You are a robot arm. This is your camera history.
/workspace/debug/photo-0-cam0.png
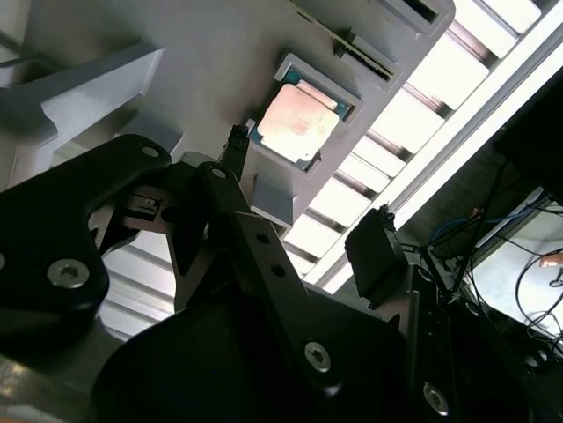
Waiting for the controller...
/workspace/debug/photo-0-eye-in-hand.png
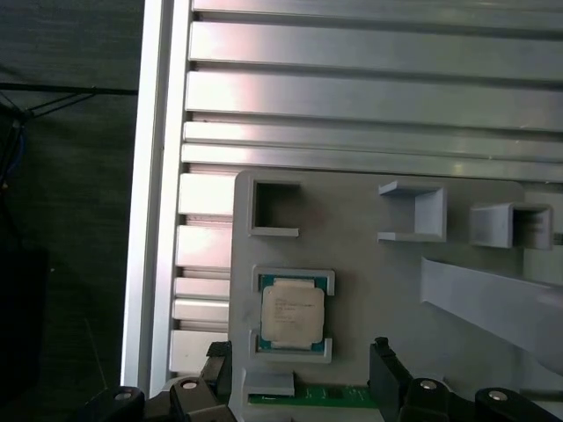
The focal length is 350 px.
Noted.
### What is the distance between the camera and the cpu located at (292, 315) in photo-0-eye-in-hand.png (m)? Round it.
The cpu located at (292, 315) in photo-0-eye-in-hand.png sits about 0.24 meters away.

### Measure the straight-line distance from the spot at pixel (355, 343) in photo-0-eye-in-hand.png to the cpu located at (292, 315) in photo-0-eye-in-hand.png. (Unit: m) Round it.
That's roughly 0.05 meters.

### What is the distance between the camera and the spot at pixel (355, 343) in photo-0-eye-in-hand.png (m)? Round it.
About 0.26 meters from the camera.

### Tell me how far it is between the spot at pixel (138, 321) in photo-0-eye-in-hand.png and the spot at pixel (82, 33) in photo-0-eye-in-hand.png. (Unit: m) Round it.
I get 1.25 meters.

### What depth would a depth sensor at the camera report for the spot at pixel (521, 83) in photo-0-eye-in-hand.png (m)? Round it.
I'd estimate 0.27 meters.

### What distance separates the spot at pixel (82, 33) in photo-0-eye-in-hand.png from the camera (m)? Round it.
About 1.15 meters from the camera.

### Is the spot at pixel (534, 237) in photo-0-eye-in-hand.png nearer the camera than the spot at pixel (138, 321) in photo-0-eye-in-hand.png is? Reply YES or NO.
YES

